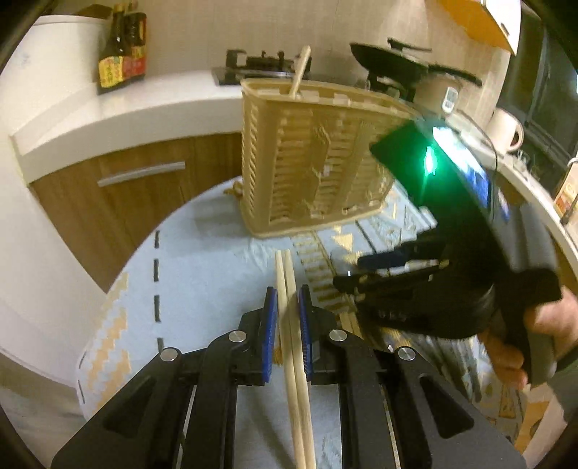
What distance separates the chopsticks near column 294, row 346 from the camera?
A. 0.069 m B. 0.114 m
B
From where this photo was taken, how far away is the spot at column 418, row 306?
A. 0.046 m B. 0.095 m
B
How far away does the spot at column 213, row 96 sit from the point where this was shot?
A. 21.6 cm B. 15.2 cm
A
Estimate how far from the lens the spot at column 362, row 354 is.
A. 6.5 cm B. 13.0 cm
A
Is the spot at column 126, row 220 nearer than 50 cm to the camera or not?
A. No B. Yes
B
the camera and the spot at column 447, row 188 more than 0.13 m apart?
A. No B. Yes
A
